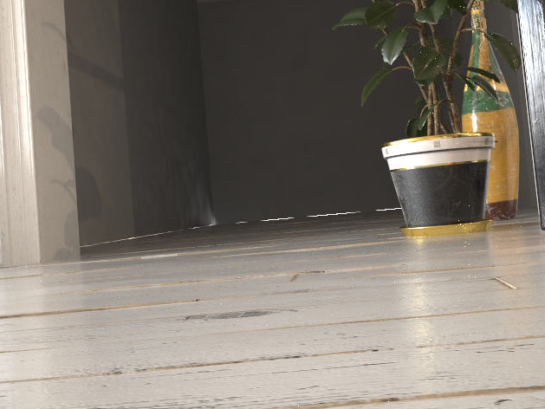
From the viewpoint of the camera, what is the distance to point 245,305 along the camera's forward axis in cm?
102

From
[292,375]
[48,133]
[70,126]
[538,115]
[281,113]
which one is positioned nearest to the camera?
[292,375]

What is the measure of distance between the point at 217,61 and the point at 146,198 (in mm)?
3277

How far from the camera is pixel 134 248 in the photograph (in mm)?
3559

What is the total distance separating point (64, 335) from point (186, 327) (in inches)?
5.7

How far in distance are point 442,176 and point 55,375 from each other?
68.5 inches

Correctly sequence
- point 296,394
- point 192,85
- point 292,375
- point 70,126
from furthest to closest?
point 192,85, point 70,126, point 292,375, point 296,394

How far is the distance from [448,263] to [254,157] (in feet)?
25.1

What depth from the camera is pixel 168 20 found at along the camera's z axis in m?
7.41

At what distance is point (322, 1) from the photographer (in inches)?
348

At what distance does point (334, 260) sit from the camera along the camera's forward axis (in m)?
1.67

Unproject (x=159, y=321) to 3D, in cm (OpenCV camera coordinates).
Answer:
(-13, 14, 94)

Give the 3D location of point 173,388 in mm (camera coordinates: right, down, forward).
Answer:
(-71, 132, 571)

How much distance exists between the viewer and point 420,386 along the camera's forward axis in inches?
19.4

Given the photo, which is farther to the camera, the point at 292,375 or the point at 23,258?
the point at 23,258

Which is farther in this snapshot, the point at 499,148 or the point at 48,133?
the point at 48,133

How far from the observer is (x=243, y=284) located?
4.31ft

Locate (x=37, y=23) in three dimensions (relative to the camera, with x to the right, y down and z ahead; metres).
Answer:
(-0.93, -0.72, 3.05)

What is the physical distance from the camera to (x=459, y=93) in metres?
6.54

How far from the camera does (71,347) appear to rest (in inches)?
32.0

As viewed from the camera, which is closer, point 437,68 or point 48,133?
point 437,68

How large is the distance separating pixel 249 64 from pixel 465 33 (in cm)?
353

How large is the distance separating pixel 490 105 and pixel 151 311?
2.13 metres
